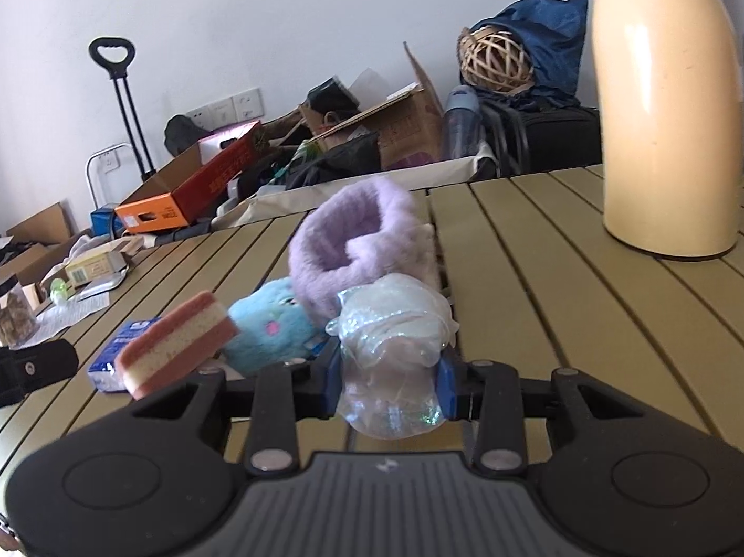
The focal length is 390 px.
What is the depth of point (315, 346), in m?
0.239
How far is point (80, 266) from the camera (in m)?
0.516
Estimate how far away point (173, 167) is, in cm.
85.6
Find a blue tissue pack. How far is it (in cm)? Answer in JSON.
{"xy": [103, 373], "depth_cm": 23.6}
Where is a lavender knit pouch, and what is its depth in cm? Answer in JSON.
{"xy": [356, 252], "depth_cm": 20.5}
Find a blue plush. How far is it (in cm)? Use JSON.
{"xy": [275, 328], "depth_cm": 23.8}
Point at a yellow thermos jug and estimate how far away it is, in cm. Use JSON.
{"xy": [669, 58], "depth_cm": 19.9}
